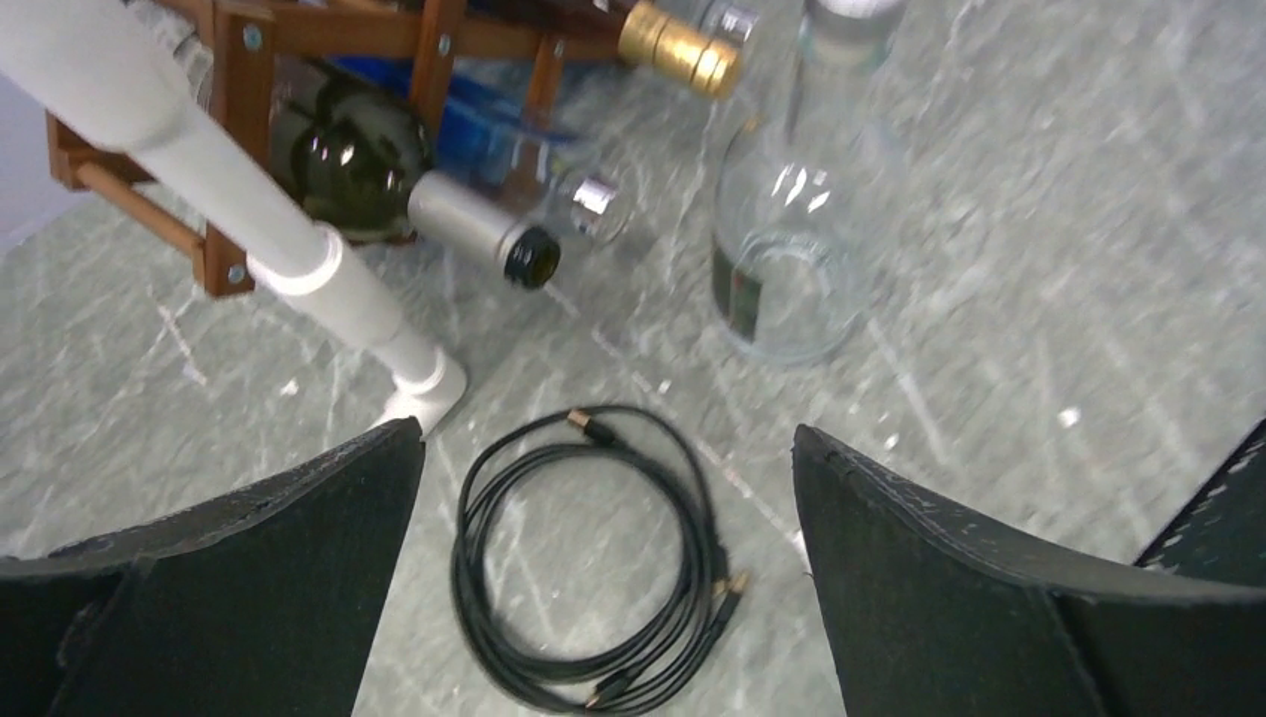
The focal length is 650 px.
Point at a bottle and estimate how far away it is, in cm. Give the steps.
Pixel: (811, 172)
Opposite edges: (725, 153), (890, 194)
Size in pixels = sqrt((890 - 725)^2 + (194 - 153)^2) = 170 px
Real size: about 7.7 cm
Distance from the camera = focal length * real size / size in pixels = 650 * 7.7 / 170 = 29.4 cm
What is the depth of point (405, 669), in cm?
37.4
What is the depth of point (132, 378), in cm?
46.1
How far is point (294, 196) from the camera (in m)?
0.30
